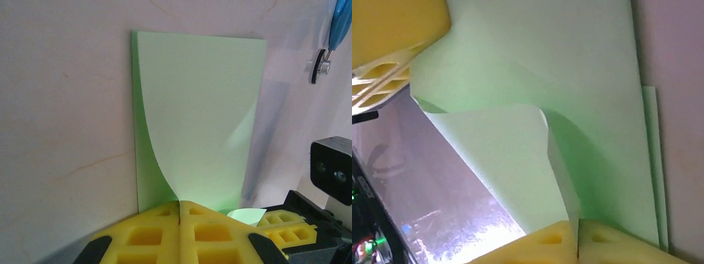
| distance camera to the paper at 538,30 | 4 in |
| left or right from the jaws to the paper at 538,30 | Left |
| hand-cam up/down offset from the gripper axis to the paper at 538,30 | 2 in up |
